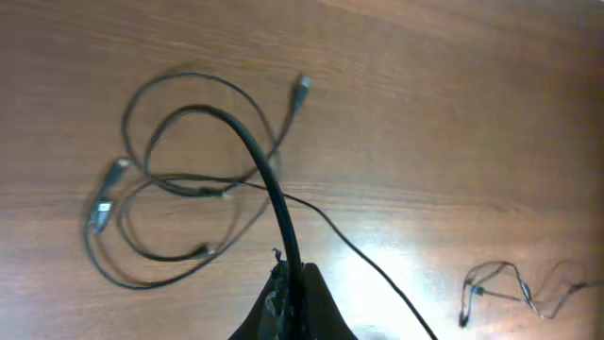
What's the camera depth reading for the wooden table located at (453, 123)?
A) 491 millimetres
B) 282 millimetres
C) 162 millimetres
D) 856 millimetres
A
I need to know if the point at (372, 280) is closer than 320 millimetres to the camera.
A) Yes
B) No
B
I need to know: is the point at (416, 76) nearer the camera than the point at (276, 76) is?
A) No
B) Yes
A
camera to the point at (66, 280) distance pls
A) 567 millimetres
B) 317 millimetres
B
